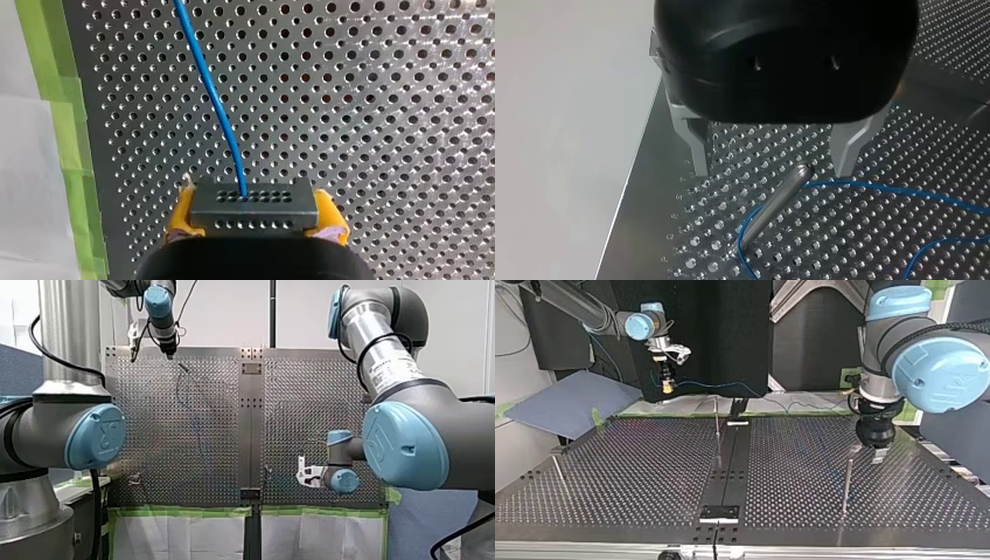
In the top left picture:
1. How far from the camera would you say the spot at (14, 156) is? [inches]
Maybe 16.8 in.
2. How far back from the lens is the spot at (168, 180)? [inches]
It's roughly 15.7 in from the lens.
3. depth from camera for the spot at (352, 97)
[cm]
Approximately 33.4 cm.
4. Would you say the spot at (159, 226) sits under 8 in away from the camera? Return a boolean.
false
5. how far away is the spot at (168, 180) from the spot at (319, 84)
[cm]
They're about 19.7 cm apart.
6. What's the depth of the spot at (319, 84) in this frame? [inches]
Approximately 13.2 in.
